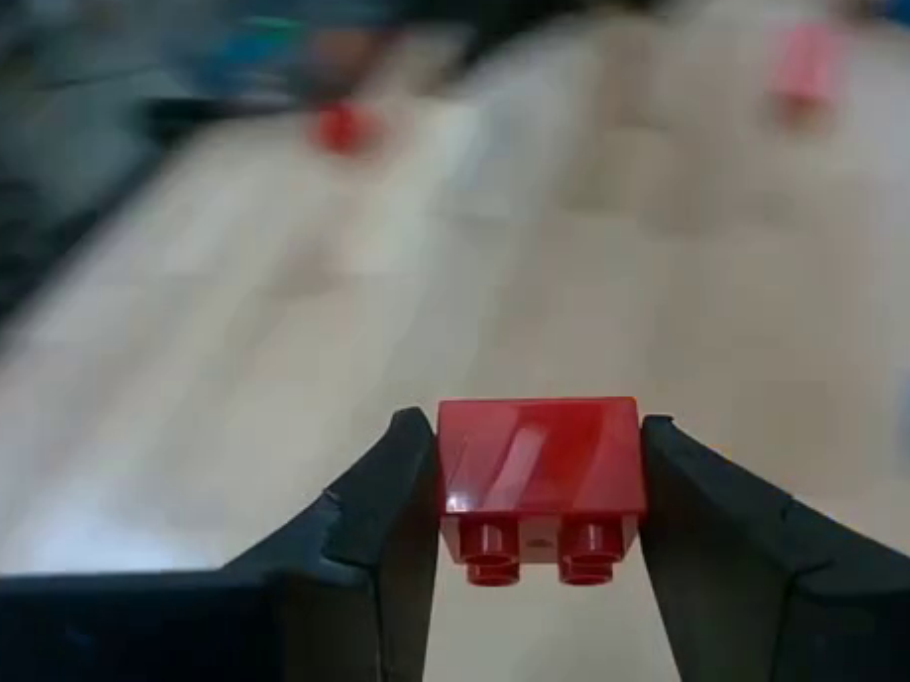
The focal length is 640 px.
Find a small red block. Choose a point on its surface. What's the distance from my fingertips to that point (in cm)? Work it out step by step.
Where the fingertips would meet: pixel (543, 443), depth ≈ 11.0 cm
Small red block: pixel (542, 482), depth ≈ 9.1 cm
Forward = object depth - fingertip depth = 9.1 - 11.0 = -1.9 cm
Right of the fingertips ≈ -0.2 cm
Down from the fingertips ≈ 0.2 cm
Distance = sqrt(forward^2 + right^2 + down^2) = sqrt((-1.9)^2 + (-0.2)^2 + 0.2^2) = 1.9 cm
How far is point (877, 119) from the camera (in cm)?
31.2
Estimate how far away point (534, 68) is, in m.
0.47
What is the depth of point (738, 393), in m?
0.24
